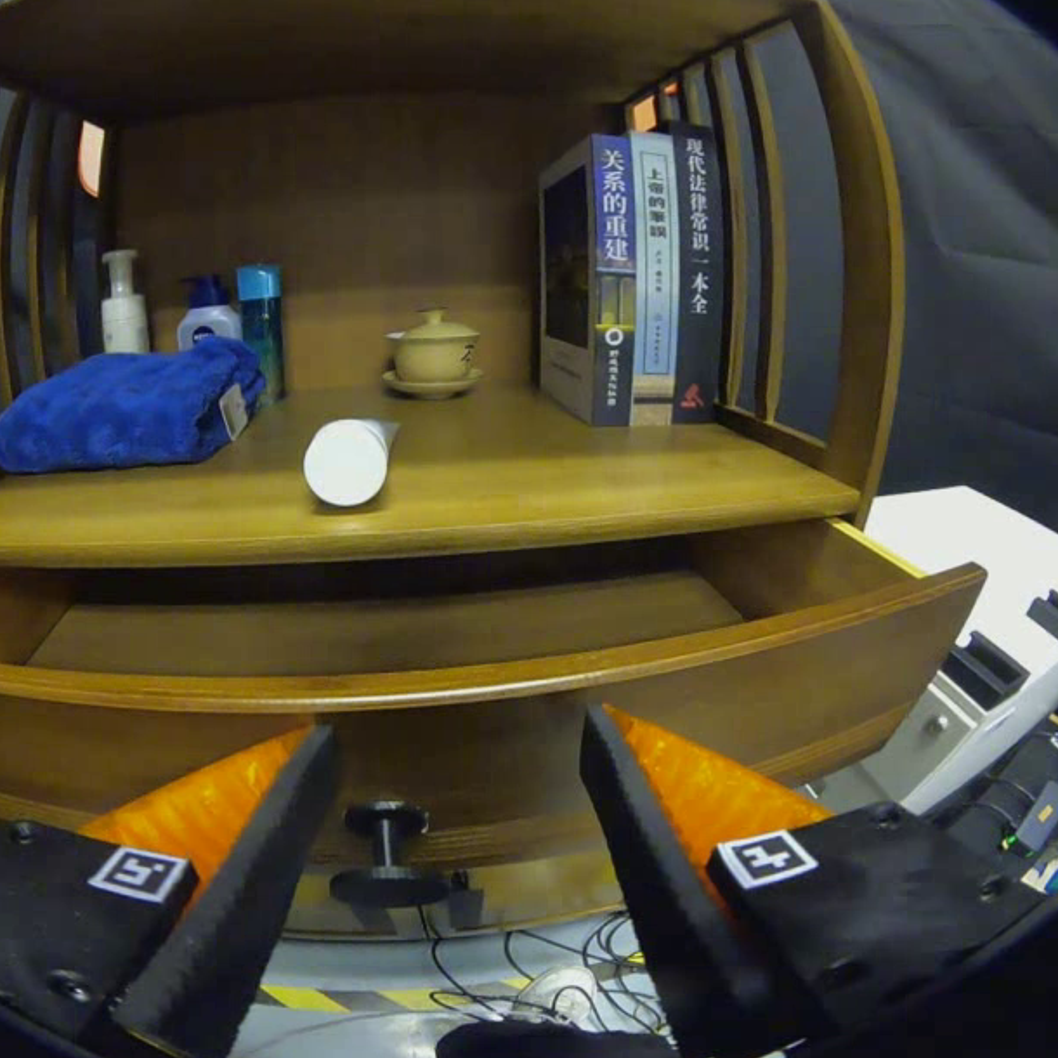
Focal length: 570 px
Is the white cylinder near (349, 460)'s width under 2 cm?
No
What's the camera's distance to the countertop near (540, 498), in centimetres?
The camera is 27.3 cm from the countertop near (540, 498).
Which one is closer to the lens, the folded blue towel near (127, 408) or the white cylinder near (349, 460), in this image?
Should be the white cylinder.
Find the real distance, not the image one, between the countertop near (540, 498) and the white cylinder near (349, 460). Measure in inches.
It's about 3.7 in.
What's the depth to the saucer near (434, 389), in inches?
Depth: 19.5 in.
